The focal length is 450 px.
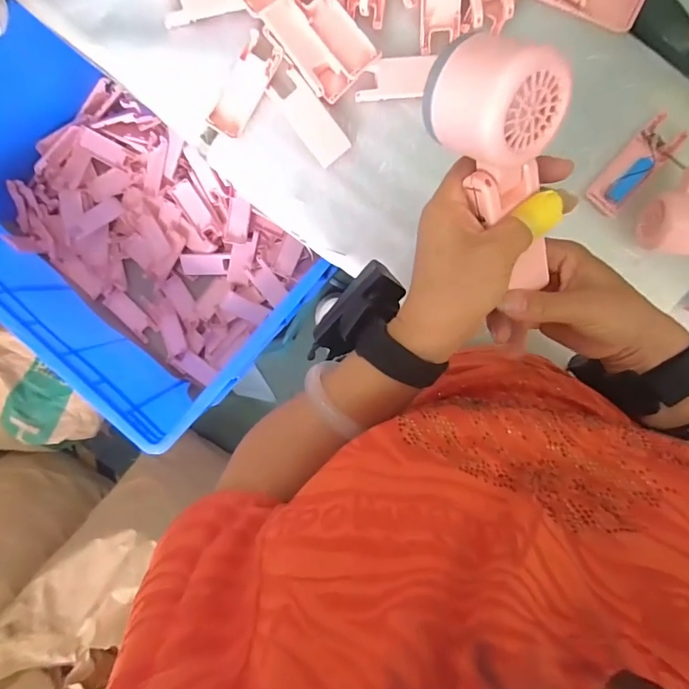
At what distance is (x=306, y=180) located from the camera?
491 mm

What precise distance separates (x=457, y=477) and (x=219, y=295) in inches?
24.66

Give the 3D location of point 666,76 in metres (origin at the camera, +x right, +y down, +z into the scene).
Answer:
(0.316, -0.265, 0.450)

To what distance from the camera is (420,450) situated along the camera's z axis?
25.5 centimetres

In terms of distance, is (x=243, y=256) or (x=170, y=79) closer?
(x=170, y=79)

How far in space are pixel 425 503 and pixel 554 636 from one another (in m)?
0.069

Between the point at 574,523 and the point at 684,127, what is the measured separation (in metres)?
0.435

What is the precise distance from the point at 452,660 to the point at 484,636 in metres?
0.016

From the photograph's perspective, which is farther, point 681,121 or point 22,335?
point 22,335

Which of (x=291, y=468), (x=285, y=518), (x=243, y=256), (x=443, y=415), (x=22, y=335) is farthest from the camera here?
(x=243, y=256)

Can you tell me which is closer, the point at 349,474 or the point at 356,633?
the point at 356,633

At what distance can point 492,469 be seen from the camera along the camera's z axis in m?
0.252

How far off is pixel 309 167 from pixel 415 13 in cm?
18.3

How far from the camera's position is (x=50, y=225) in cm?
76.8

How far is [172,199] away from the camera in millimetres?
738

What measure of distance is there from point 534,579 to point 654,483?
0.311 ft

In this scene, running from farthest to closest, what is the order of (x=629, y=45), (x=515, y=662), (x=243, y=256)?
(x=243, y=256) → (x=629, y=45) → (x=515, y=662)

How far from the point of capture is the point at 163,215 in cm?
75.9

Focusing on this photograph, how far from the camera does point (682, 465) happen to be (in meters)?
0.249

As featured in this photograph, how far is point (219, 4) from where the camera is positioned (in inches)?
17.80

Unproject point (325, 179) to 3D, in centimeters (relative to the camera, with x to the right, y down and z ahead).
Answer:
(-2.2, -18.1, 49.0)

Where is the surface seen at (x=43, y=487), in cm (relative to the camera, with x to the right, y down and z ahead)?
(-75.0, 35.6, 110.8)

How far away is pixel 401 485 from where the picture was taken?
0.235 meters
